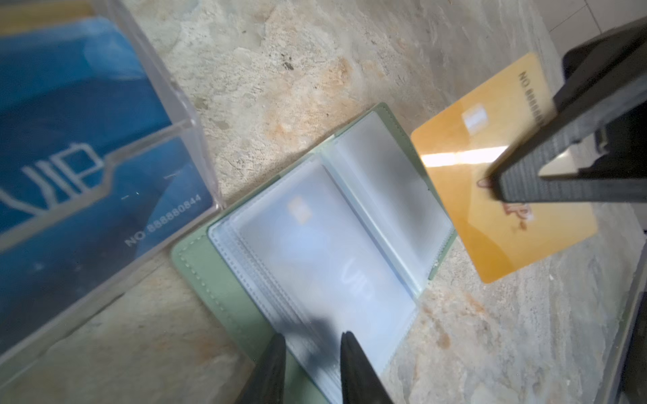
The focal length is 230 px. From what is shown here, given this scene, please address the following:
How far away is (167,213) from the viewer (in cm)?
8.3

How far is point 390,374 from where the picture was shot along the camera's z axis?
0.122 meters

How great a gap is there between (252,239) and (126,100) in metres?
0.057

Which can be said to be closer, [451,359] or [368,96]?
[451,359]

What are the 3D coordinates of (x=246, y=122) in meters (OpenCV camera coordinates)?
(-0.034, -0.046, 0.119)

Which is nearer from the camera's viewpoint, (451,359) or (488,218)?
(488,218)

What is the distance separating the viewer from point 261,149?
0.119 m

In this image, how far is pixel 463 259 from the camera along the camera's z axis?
170 mm

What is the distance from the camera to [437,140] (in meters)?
0.104

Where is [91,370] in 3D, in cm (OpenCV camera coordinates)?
(-7.3, 4.8, 7.5)

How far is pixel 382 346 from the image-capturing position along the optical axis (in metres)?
0.111

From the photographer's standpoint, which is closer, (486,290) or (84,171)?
(84,171)

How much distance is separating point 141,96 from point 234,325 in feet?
0.263

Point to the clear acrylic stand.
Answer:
(196, 125)

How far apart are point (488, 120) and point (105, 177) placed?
143 mm

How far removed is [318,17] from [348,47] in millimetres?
28

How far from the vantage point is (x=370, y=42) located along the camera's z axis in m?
0.182

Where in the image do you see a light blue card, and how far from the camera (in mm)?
(315, 251), 105 mm

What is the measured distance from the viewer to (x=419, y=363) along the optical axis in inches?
5.19
